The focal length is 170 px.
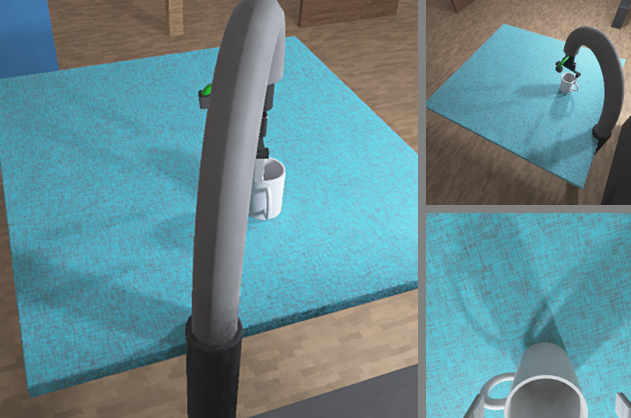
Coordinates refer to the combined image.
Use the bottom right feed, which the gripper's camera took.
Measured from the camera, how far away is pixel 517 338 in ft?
0.789

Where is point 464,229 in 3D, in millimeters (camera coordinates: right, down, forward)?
(-83, -112, 225)

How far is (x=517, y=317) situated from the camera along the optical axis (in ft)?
0.775

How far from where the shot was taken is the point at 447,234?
0.750 ft

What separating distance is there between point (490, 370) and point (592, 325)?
0.528 feet

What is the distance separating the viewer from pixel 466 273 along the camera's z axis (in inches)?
9.19

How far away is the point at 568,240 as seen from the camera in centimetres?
21.6

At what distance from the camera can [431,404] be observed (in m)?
0.267

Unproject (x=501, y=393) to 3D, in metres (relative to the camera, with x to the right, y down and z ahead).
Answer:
(-0.040, 0.117, 0.255)

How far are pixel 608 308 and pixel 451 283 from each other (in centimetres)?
21.7

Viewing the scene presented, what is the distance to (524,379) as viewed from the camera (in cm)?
15.0

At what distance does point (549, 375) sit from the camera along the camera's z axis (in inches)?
5.70

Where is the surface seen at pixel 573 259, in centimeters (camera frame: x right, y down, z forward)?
(6.0, -7.4, 21.8)

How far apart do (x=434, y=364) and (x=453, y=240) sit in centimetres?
17.8

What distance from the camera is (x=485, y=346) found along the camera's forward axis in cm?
24.6

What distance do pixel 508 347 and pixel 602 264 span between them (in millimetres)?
172
